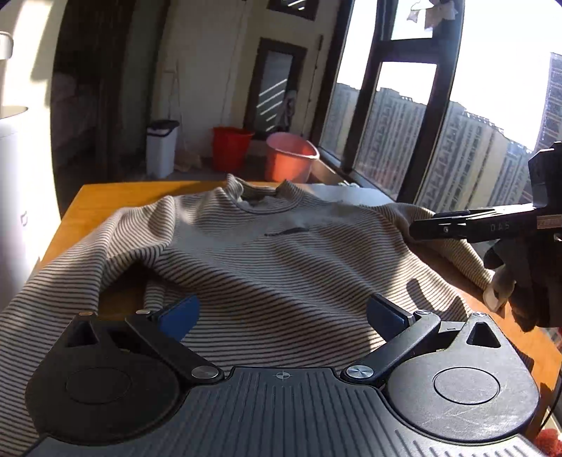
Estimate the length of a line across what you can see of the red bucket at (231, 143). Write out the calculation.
Physical size ≈ 26.1 cm
Edges: (212, 149), (247, 150)
Size in pixels = √((247 - 212)² + (150 - 149)²) = 35 px
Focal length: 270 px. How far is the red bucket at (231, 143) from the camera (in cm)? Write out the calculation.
Depth = focal length × physical size / size in pixels = 270 × 26.1 / 35 = 201.3 cm
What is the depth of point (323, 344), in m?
0.158
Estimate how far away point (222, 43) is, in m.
1.659
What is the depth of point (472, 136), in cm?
91.2
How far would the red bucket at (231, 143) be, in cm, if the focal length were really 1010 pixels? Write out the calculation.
Depth = focal length × physical size / size in pixels = 1010 × 26.1 / 35 = 753.2 cm
